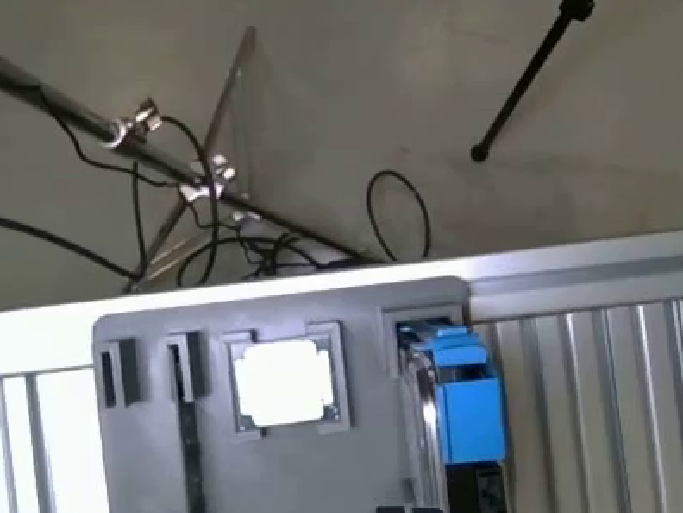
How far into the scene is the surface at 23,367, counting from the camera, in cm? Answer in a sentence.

The depth of the surface at 23,367 is 38.2 cm.

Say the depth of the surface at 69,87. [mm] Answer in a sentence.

The estimated depth of the surface at 69,87 from the camera is 1254 mm.

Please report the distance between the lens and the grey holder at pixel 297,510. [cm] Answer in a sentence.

From the lens, the grey holder at pixel 297,510 is about 36.6 cm away.

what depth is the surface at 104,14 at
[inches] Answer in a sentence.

Along the camera's viewing axis, the surface at 104,14 is 49.6 in out.

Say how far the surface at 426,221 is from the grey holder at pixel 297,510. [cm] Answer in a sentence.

Taking depth into account, the surface at 426,221 and the grey holder at pixel 297,510 are 88.7 cm apart.

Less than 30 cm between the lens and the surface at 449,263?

no

